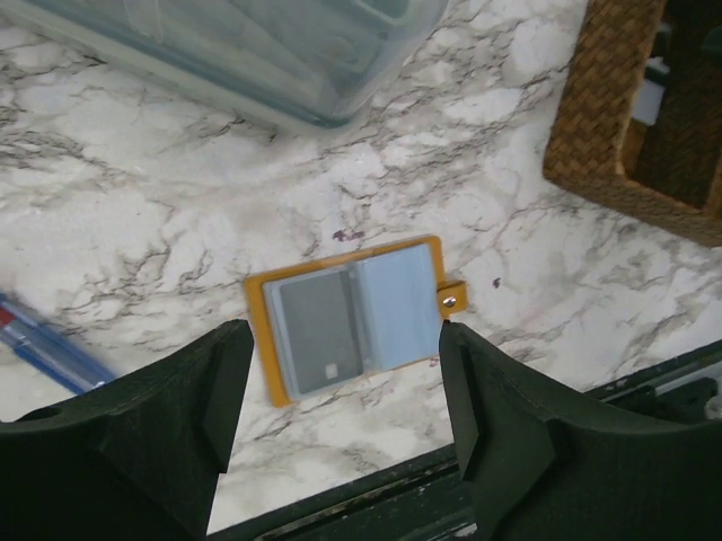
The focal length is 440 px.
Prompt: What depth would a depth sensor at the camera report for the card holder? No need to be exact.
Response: Somewhere near 34 cm.

